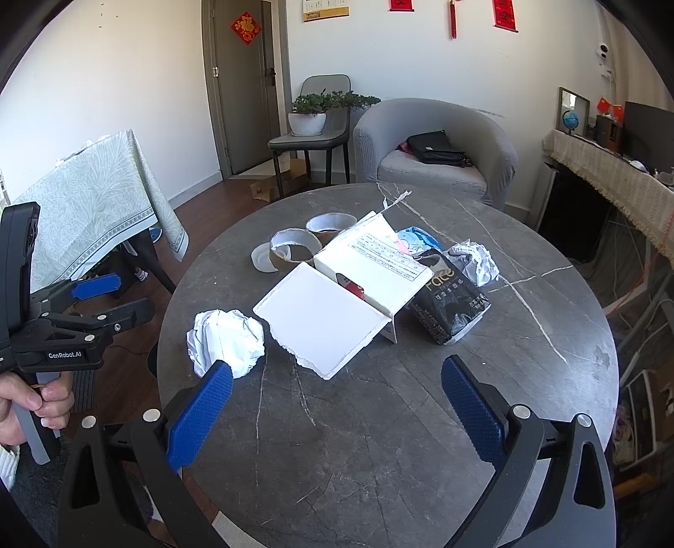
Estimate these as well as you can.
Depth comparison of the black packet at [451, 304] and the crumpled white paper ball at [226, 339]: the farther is the black packet.
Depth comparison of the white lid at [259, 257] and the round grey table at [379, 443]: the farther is the white lid.
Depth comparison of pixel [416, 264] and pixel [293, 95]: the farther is pixel [293, 95].
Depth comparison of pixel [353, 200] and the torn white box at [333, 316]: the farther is pixel [353, 200].
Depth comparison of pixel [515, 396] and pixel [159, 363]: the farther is pixel [159, 363].
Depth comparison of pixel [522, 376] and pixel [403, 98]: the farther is pixel [403, 98].
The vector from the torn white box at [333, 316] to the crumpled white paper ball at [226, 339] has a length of 0.07m.
